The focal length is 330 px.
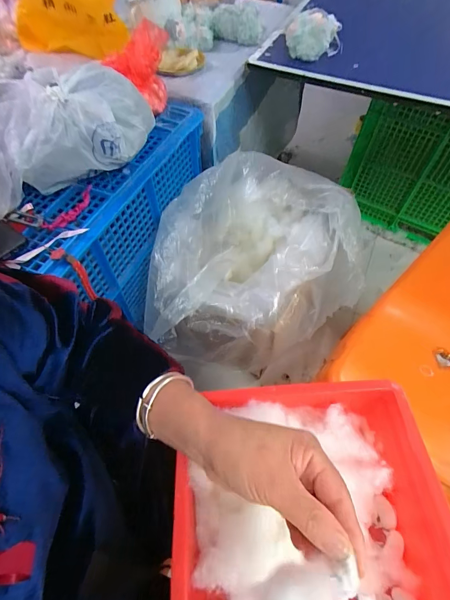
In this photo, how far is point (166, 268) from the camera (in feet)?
2.13

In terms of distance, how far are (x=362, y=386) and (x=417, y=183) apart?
1005mm

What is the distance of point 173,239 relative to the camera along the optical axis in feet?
2.16

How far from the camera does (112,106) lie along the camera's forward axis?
52.2 centimetres

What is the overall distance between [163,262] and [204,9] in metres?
0.69

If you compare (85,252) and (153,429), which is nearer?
(153,429)

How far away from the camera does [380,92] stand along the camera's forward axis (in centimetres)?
66.9

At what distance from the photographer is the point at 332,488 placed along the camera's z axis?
0.23 m

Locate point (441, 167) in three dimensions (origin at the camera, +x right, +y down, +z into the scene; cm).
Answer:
(66.1, -40.3, 103.5)

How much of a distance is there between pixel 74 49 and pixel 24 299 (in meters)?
0.69

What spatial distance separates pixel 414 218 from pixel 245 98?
711 mm

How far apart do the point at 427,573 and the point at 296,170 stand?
0.73 meters

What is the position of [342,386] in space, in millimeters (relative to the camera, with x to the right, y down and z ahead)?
(128, 96, 361)

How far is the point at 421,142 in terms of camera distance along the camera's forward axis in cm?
101.8

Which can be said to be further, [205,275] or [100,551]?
[205,275]

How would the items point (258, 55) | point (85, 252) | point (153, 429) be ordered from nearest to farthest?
point (153, 429) < point (85, 252) < point (258, 55)

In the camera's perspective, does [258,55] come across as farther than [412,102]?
Yes

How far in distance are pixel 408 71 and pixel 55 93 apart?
5.127 ft

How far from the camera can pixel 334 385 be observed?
0.36 meters

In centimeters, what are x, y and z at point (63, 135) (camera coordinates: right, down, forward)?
(-23.5, -23.8, 47.5)

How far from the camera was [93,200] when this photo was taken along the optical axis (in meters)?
0.56

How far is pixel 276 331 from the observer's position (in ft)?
2.28

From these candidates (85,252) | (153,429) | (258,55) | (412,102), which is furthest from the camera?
(258,55)
